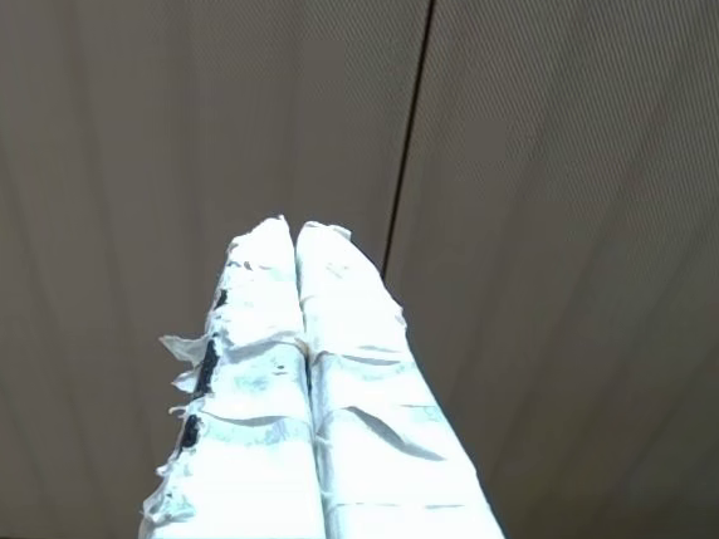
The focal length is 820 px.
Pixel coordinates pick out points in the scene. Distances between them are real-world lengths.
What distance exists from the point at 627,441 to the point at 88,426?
1.279ft

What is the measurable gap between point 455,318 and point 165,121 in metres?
0.215

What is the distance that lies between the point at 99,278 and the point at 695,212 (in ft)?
1.051

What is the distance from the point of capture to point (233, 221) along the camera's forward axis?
43.3cm

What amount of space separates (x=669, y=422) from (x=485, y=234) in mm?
236

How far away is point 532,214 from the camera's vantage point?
1.437 ft

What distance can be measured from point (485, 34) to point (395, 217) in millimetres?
112

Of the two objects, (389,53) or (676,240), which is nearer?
(389,53)

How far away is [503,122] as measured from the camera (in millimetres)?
392

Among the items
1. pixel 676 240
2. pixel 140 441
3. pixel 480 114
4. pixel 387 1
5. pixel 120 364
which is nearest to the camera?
pixel 387 1

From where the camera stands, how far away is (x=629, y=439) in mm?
605

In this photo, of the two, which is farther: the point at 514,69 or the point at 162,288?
the point at 162,288

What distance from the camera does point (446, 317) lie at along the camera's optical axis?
0.499m

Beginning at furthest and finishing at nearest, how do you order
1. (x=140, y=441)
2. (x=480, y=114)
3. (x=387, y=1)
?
(x=140, y=441) → (x=480, y=114) → (x=387, y=1)

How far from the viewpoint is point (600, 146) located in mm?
405

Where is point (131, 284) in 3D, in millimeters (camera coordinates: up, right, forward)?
(-9, -135, 469)

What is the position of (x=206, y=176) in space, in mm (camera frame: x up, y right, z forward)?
(47, -78, 409)

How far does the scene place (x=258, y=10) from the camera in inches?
13.40

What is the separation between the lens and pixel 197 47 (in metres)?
0.352

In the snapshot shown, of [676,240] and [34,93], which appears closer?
[34,93]

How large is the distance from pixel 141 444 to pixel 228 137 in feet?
1.021

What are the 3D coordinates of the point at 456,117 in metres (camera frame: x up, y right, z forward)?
(0.069, 0.042, 0.388)

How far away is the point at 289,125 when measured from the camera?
38.7 cm
